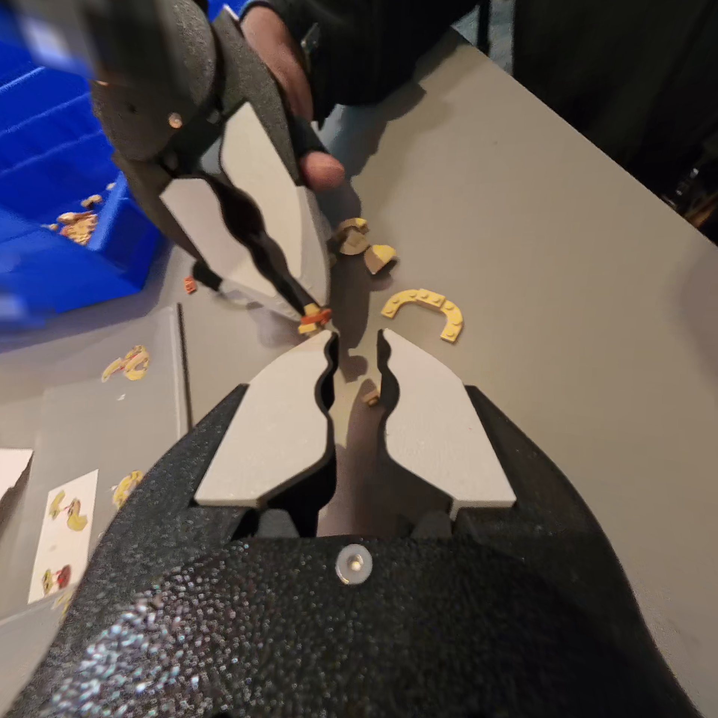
(1) So how far is the surface at (434, 269) from the surface at (255, 672)? Report lengths in centimeters.
Solution: approx. 19.5 cm
(2) Give me the range from the camera to the surface at (545, 502). Report lengths in centimeters.
Solution: approx. 6.2 cm
(3) Which is further off, the surface at (255, 672) or the surface at (664, 129)?
Solution: the surface at (664, 129)
(4) Is the surface at (84, 157) or is the surface at (604, 181) the farther one from the camera?
Solution: the surface at (84, 157)
